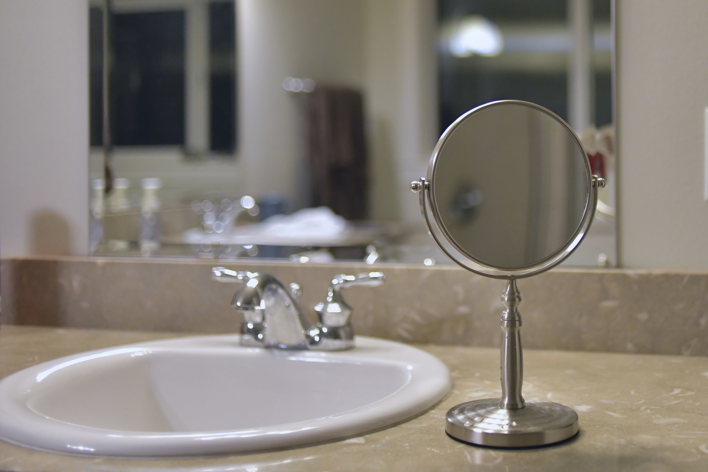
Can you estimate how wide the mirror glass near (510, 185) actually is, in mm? 147
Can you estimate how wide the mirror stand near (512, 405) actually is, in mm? 114
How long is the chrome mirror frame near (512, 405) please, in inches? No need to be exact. 13
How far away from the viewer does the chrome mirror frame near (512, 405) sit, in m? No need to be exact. 0.92
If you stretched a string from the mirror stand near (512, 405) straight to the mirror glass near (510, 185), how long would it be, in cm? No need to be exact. 21
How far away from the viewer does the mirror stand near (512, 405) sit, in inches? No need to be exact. 36
